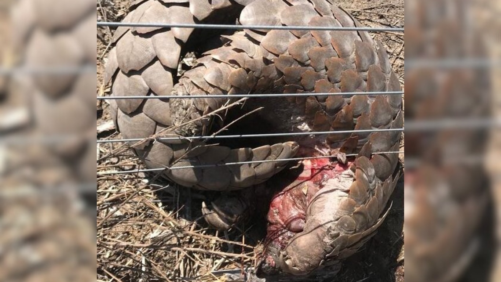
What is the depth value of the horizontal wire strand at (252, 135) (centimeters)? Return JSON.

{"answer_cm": 93.0}

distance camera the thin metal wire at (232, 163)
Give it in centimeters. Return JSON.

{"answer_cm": 104.0}

